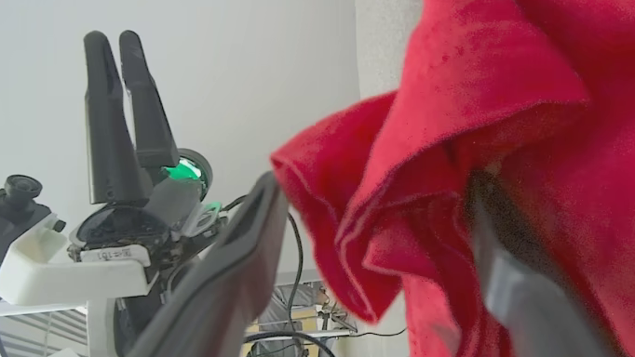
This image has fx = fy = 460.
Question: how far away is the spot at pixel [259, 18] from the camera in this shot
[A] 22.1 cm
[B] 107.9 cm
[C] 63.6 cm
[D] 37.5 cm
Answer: C

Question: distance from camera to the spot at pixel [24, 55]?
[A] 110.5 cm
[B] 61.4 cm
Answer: B

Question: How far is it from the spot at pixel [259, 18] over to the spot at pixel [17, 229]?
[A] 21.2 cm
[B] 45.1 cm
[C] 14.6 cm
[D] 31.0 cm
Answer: B

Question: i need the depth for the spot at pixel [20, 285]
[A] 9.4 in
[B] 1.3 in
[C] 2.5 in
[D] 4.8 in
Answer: A

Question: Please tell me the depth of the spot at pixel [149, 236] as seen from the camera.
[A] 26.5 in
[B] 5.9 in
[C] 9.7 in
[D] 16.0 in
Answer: C

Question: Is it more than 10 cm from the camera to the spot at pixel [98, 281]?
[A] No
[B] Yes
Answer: B

